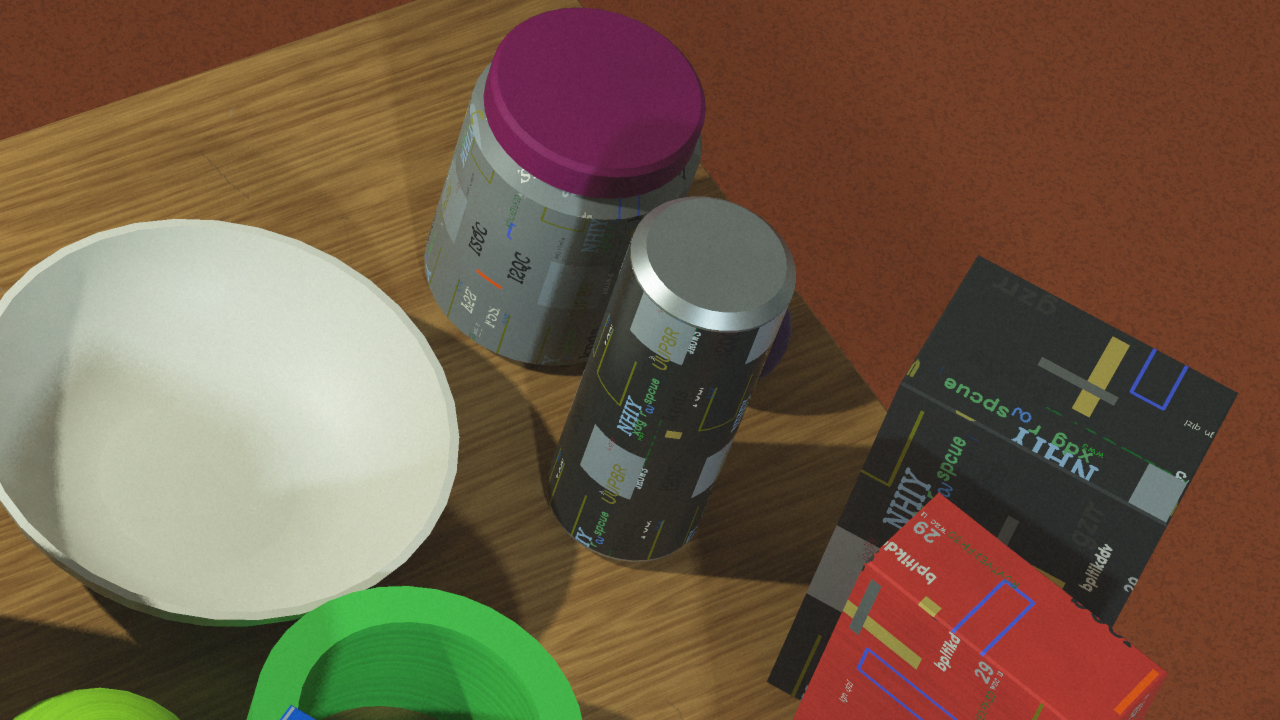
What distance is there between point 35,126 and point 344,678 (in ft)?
3.80

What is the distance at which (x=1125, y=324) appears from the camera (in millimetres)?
2692

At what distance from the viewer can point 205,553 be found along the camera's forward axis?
1526mm

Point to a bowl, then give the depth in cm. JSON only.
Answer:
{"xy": [218, 422], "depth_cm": 155.9}

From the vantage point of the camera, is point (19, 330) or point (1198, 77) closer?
point (19, 330)

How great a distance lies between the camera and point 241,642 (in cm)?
151.3

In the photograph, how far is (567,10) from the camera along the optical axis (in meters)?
1.56

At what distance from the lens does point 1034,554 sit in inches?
57.02

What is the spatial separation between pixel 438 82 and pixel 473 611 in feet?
0.86

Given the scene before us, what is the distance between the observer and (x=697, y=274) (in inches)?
57.93

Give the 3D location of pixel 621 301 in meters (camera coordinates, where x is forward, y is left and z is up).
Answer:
(1.485, 0.006, 0.018)

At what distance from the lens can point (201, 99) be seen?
164.6 cm

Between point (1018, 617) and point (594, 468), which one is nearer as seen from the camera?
point (1018, 617)

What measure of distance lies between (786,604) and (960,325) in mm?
166

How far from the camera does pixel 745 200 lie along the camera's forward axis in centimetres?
268.4

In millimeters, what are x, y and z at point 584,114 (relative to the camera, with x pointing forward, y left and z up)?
(1540, 18, 79)

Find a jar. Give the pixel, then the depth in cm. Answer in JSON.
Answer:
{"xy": [560, 179], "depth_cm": 153.2}

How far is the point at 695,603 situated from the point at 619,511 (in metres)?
0.04

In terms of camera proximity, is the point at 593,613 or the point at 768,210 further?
the point at 768,210
